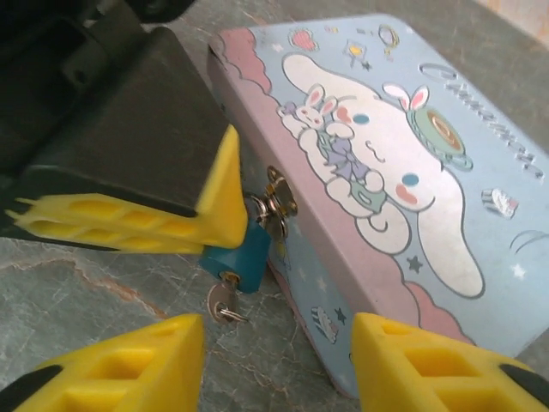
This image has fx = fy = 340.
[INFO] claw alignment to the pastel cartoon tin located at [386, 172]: 4 centimeters right / 2 centimeters up
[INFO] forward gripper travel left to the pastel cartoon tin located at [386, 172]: 6 centimeters
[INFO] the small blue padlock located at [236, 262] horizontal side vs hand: left
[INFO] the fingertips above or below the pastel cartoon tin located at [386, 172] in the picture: below
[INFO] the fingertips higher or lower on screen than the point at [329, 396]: higher
